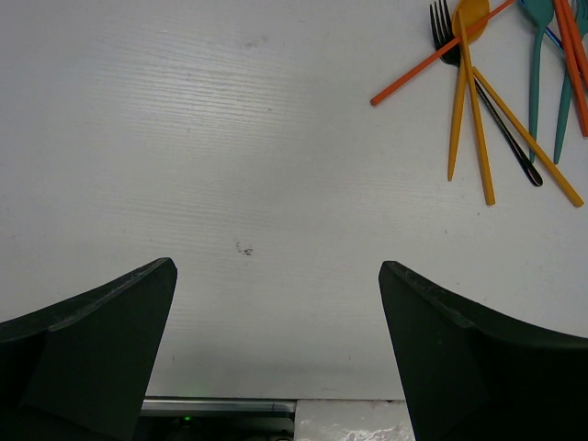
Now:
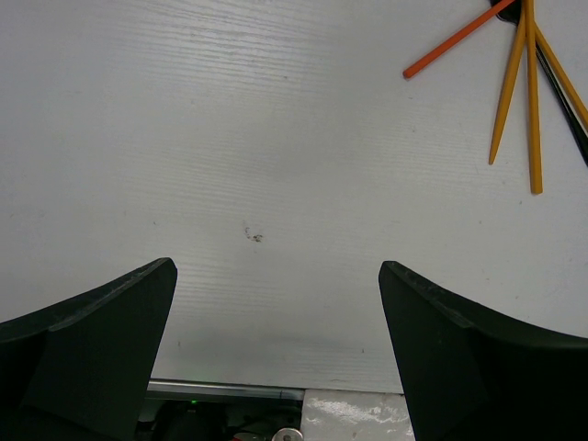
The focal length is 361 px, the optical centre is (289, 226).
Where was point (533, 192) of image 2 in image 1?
[487, 204]
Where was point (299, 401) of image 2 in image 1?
[292, 413]
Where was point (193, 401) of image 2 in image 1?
[186, 418]
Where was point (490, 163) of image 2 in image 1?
[449, 180]
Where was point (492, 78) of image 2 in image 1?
[444, 109]
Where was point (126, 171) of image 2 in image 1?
[126, 192]
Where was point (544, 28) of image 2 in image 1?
[480, 70]
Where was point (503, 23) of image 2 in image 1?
[447, 65]
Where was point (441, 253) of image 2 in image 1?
[414, 260]
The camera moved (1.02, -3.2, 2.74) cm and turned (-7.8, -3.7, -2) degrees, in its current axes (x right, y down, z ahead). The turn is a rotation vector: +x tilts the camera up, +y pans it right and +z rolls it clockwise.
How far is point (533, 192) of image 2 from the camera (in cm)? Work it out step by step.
Match in image 1: (487, 204)
Lens distortion: small
Without the rotation = (487, 204) rotated by (7.8, 3.7, 2) degrees = (524, 160)
Shift in y = 160 − 192 = -32 px
Pixels from centre = 160 − 226 = -66 px
Depth = (focal length × move down − pixels from centre × move ahead) / shift = (361 × (-3.2) − (-66) × 2.74) / (-32) = (-1155.2 − (-180.84)) / (-32) = -974.36 / (-32) = 30.4 cm
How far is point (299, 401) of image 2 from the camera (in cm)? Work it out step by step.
Match in image 1: (292, 413)
Lens distortion: small
Without the rotation = (292, 413) rotated by (7.8, 3.7, 2) degrees = (309, 355)
Shift in y = 355 − 401 = -46 px
Pixels from centre = 355 − 226 = 129 px
Depth = (focal length × move down − pixels from centre × move ahead) / shift = (361 × (-3.2) − 129 × 2.74) / (-46) = (-1155.2 − 353.46) / (-46) = -1508.66 / (-46) = 32.8 cm
